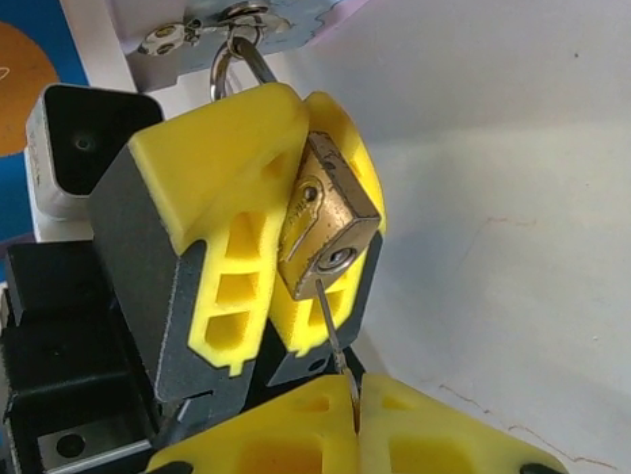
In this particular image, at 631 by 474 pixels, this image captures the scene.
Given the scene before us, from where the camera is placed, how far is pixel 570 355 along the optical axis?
0.123 m

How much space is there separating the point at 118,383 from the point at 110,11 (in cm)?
9.1

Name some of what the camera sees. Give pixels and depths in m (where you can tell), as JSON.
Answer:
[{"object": "thin silver key", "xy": [336, 341]}, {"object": "brass padlock", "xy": [327, 220], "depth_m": 0.109}]

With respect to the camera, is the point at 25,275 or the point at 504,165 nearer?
the point at 504,165

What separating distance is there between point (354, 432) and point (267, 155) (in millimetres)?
57

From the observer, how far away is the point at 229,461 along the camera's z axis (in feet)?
0.220

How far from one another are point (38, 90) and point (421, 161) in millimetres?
644

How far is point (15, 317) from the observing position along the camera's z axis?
14.3 cm

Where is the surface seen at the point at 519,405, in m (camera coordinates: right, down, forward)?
(0.061, 0.050, 0.156)

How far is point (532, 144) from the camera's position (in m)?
0.109

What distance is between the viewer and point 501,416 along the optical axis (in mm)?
170

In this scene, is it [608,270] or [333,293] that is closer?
[608,270]

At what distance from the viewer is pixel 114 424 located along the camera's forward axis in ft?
0.456

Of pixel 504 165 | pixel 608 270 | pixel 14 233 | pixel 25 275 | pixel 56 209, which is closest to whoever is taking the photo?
pixel 608 270

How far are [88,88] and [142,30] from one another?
0.088 meters

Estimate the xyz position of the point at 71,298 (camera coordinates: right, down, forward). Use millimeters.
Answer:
(-65, 16, 147)

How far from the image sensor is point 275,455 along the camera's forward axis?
75mm

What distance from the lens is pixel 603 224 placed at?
3.85 inches
